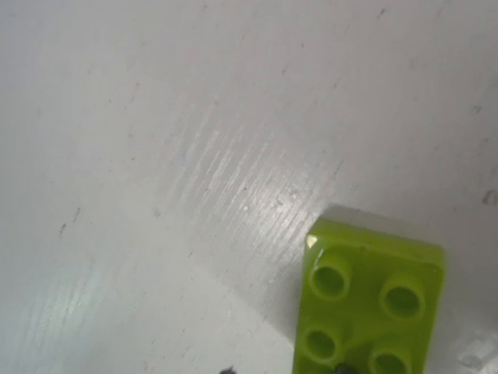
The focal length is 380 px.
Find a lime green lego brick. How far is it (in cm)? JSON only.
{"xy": [371, 318], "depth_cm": 8.9}
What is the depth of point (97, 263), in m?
0.14
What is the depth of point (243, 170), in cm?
10.5
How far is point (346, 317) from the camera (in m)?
0.09
